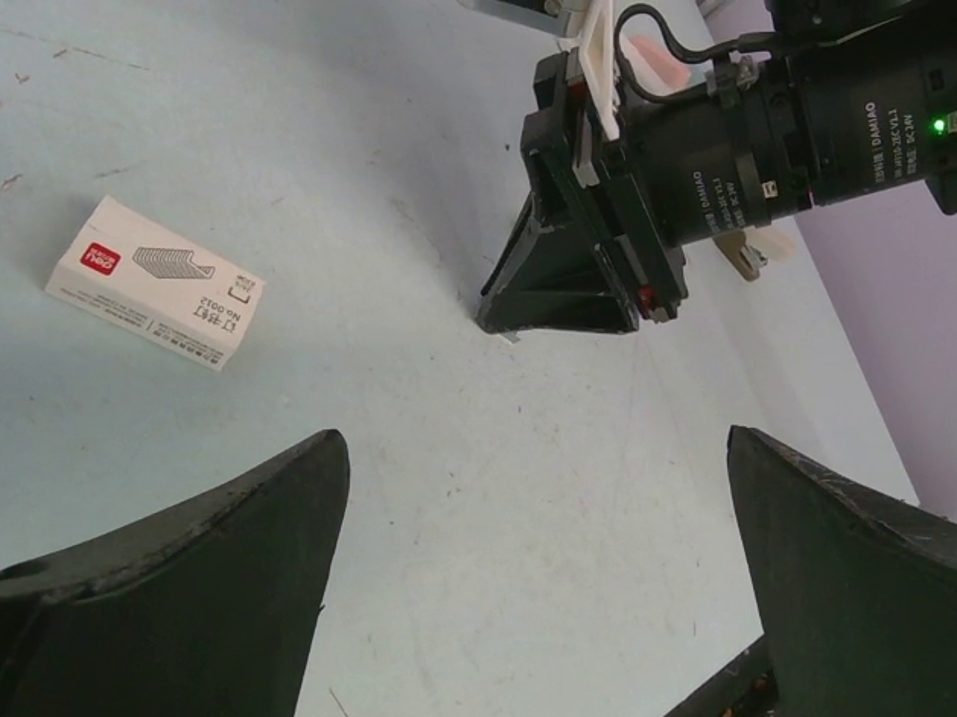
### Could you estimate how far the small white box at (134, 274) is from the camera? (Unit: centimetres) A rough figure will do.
Around 20 centimetres

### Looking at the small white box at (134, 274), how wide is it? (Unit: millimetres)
Around 33 millimetres

